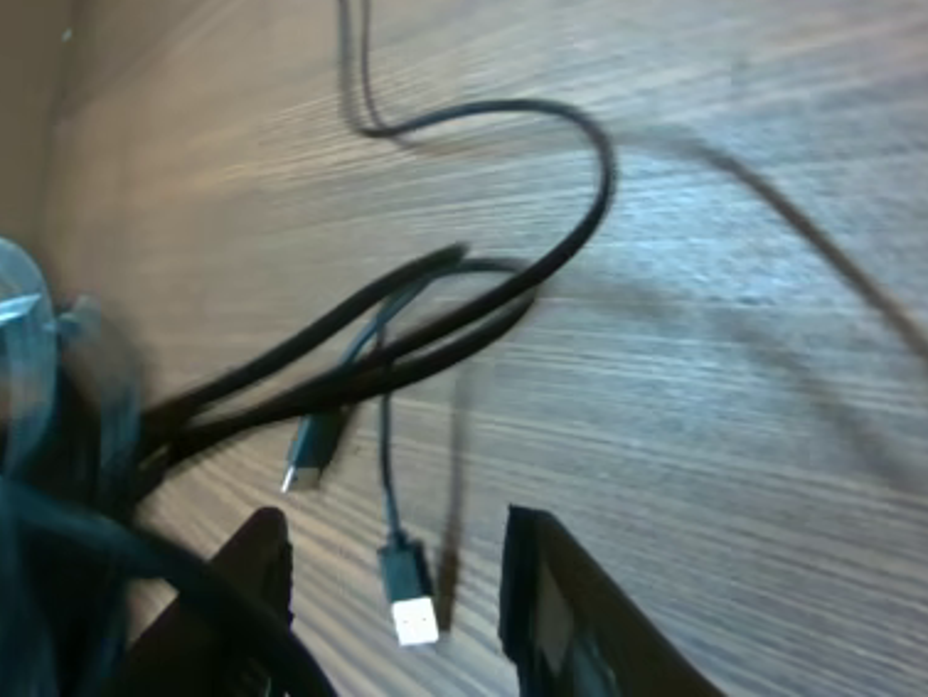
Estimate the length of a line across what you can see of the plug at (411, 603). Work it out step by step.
Actual span ≈ 3.2 cm
Edges: (396, 535), (420, 643)
Span in the image = √((420 − 396)² + (643 − 535)²) = 111 px
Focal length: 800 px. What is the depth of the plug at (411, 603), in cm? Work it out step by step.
Distance = focal length × actual span / span in the image = 800 × 3.2 / 111 = 23.1 cm
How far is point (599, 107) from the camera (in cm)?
21.9
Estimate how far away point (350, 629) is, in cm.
27.2
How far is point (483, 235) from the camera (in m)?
0.249
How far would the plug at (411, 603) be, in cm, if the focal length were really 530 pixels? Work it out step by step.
Distance = focal length × actual span / span in the image = 530 × 3.2 / 111 = 15.3 cm
